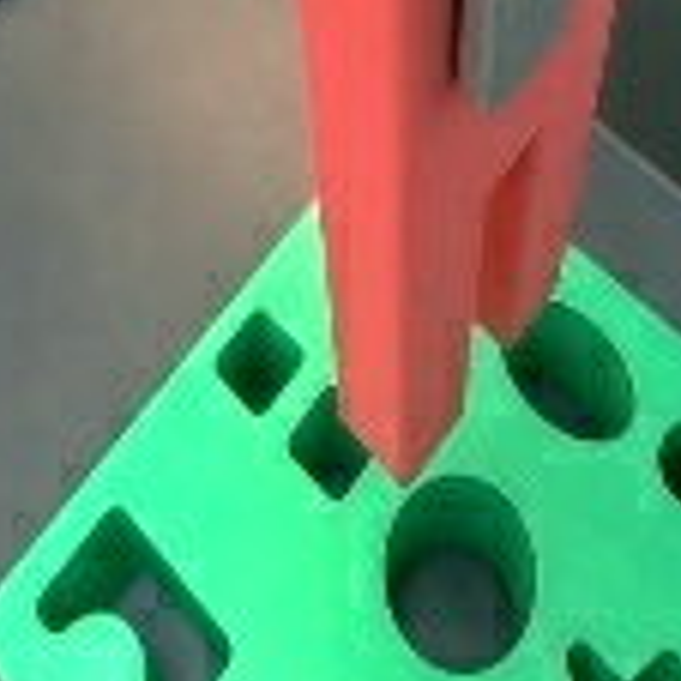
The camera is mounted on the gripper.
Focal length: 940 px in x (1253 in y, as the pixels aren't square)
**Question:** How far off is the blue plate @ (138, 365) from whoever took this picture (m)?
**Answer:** no blue plate in this image

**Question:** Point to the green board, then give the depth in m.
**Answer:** (232, 587), 0.331 metres

